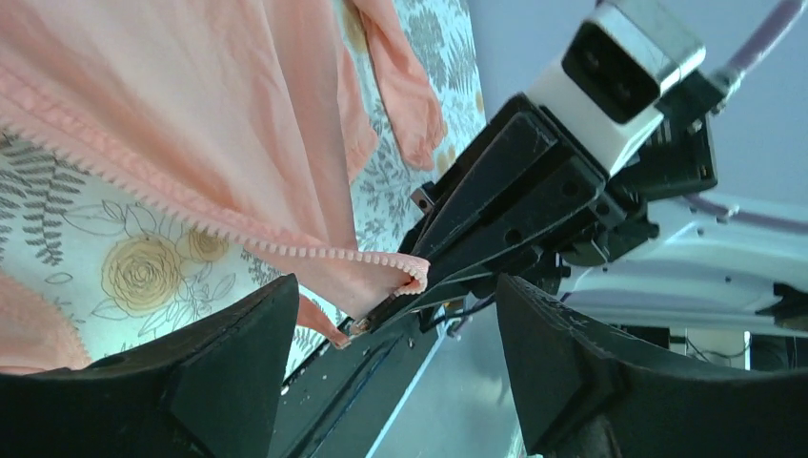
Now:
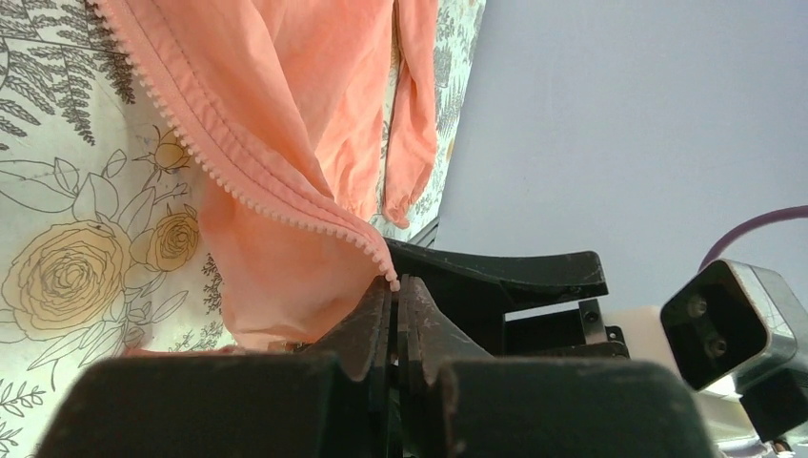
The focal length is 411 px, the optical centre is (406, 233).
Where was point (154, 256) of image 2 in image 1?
[196, 252]
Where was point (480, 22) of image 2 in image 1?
out of view
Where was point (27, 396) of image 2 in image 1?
hidden
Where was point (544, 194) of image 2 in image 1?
hidden
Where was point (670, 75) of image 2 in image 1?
out of view
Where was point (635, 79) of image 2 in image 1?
out of view
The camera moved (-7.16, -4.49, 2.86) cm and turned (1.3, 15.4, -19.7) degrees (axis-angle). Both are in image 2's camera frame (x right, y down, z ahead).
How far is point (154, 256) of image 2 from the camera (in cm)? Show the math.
Match in image 1: (196, 252)
Lens distortion: small
Without the rotation = (196, 252) rotated by (-1.3, -15.4, 19.7) degrees = (38, 158)
Shift in x = 38 - 154 = -116 px
Pixels from centre = 38 - 406 = -368 px
Depth = (focal length × move right - pixels from centre × move ahead) / shift = (411 × (-7.16) - (-368) × 2.86) / (-116) = (-2942.76 - (-1052.48)) / (-116) = -1890.28 / (-116) = 16.3 cm
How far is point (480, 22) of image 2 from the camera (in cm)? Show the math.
Match in image 1: out of view, so can't triangulate
Estimated depth ≈ 64.8 cm
